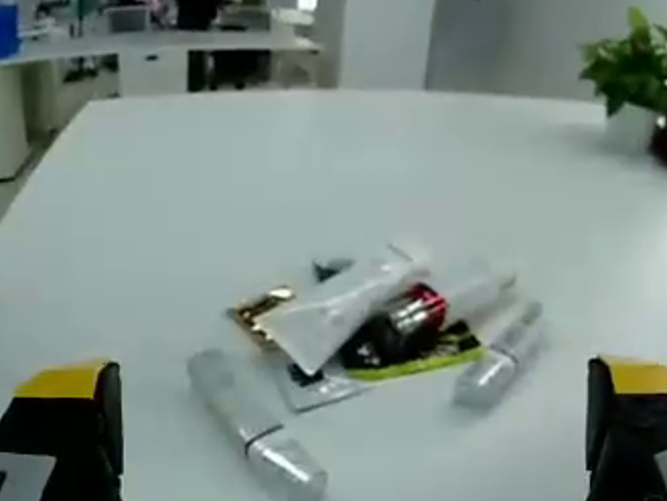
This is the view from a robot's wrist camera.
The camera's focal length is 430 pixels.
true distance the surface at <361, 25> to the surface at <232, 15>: 51.8 in
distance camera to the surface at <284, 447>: 9.0 in
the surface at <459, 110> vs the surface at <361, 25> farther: The surface at <361, 25>
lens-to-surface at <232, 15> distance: 125.6 in
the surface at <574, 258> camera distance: 18.5 in
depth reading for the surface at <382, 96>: 45.8 in
